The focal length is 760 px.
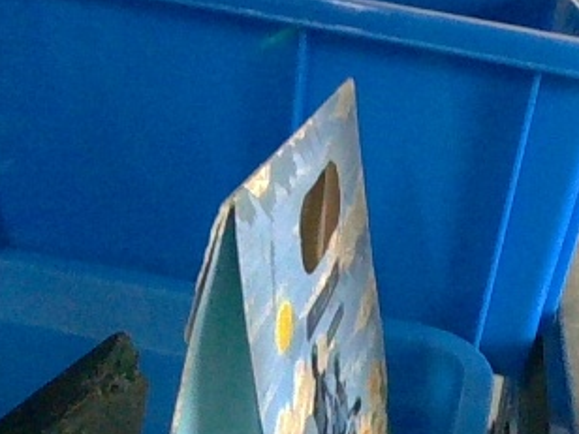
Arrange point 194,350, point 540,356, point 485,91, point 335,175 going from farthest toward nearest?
point 540,356
point 485,91
point 335,175
point 194,350

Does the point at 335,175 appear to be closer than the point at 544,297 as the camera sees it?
Yes

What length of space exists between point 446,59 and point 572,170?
73 millimetres

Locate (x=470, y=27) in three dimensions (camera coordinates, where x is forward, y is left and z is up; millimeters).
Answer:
(297, -74, 77)

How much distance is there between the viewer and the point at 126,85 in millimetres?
350

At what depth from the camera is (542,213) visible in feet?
1.061

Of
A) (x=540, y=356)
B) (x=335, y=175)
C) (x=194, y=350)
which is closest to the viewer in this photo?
(x=194, y=350)

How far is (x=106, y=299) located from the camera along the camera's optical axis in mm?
382

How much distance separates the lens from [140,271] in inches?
15.38

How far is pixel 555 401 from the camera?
0.324 metres

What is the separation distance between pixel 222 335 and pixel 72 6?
24.0 centimetres

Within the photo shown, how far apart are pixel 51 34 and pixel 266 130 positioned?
4.17 inches

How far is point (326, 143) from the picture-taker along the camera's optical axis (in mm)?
197

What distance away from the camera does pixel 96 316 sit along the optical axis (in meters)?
0.384

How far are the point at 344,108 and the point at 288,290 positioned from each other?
75 millimetres

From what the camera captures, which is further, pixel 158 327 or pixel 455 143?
pixel 158 327

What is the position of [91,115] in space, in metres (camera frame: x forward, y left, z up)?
(0.362, 0.090, 0.047)

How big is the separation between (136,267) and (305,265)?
0.228 metres

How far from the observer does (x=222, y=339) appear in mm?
149

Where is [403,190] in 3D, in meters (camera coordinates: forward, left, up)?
(0.334, -0.052, 0.012)

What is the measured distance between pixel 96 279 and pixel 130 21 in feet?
0.417

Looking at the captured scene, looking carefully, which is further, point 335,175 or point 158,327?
point 158,327

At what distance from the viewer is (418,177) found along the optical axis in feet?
1.081
